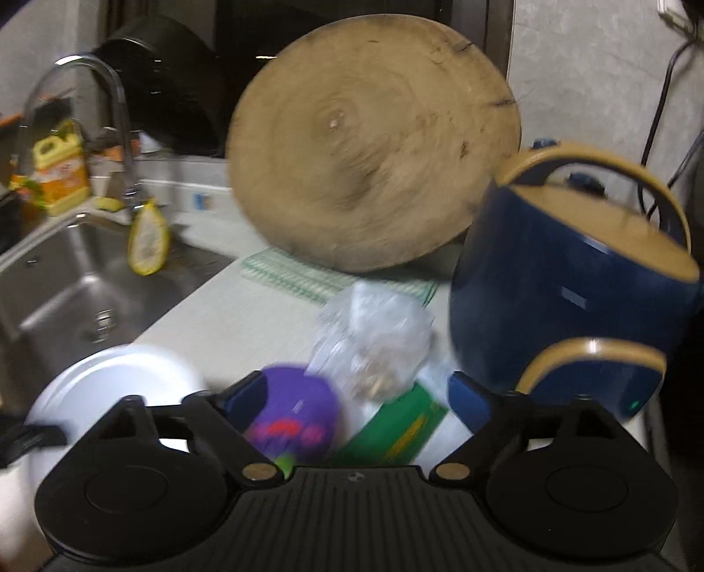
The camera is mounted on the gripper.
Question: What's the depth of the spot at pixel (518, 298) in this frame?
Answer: approximately 18.5 cm

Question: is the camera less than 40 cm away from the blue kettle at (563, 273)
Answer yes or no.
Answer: yes

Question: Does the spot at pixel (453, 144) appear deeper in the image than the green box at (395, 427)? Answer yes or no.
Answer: yes

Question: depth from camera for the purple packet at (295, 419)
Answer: approximately 22.2 cm

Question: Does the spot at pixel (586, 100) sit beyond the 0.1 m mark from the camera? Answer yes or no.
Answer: yes

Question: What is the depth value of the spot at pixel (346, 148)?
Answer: approximately 35.1 cm

